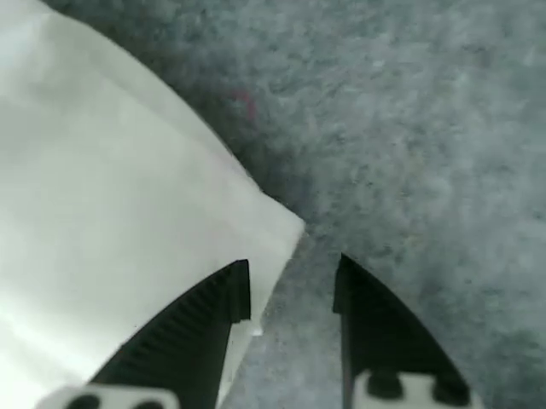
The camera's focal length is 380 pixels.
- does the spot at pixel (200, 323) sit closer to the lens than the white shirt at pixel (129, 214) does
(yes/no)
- Yes.
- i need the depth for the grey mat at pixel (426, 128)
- About 5.3 inches.
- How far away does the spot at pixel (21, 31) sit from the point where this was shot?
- About 4.9 inches.
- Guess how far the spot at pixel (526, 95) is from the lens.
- About 5.1 inches.
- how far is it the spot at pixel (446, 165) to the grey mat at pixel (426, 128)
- About 0.6 inches.
